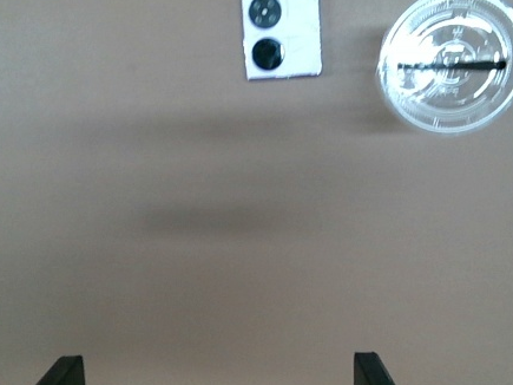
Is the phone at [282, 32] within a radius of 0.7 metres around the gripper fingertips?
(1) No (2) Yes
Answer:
(2) Yes
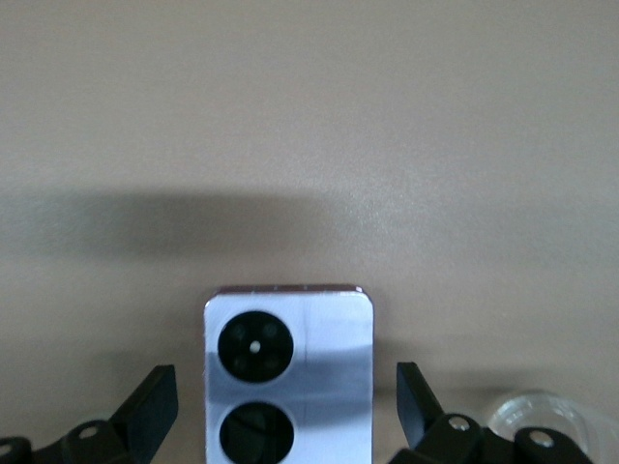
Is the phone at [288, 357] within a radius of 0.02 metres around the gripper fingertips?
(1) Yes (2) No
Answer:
(1) Yes
